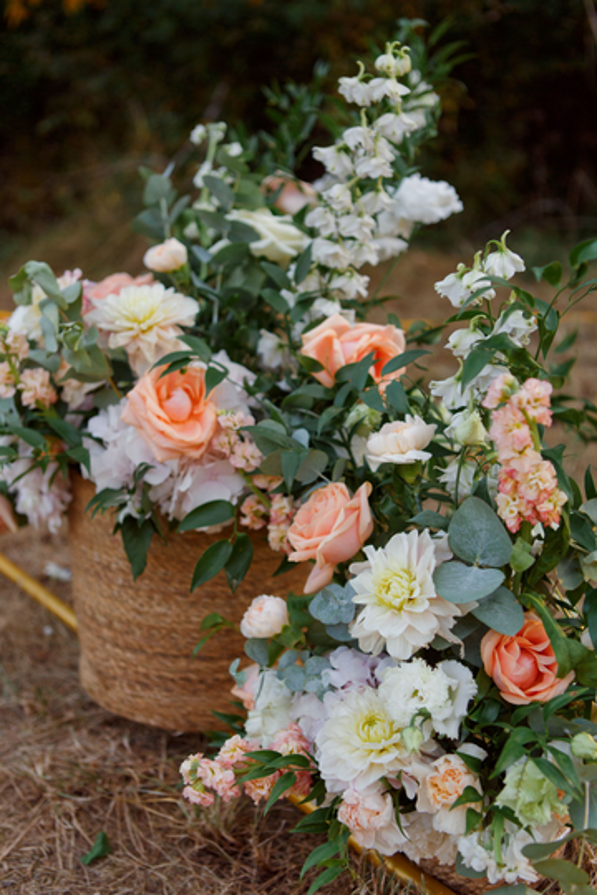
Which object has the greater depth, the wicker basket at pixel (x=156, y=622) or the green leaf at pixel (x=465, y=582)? wicker basket
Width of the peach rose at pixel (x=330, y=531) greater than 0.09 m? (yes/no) No.
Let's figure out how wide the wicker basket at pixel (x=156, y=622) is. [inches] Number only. 13.5
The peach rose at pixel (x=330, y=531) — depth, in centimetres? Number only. 97.8
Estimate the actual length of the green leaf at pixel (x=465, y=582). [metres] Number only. 0.055
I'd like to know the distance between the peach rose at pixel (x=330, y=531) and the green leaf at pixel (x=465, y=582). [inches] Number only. 5.8
